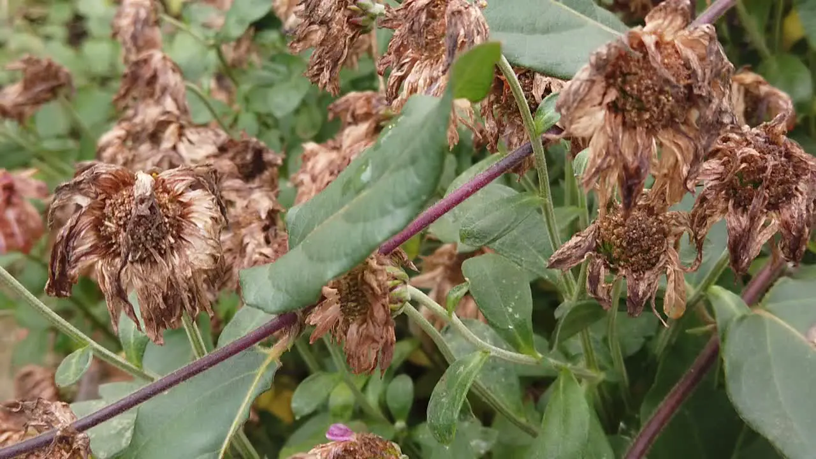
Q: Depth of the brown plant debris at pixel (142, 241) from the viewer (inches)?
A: 10 inches.
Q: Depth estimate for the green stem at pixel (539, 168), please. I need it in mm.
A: 237 millimeters.
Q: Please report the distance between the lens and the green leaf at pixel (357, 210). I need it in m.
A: 0.19 meters.
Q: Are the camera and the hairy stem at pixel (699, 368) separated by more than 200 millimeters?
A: Yes.
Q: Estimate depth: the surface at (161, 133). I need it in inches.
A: 14 inches.
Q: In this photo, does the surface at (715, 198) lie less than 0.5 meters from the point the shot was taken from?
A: Yes.
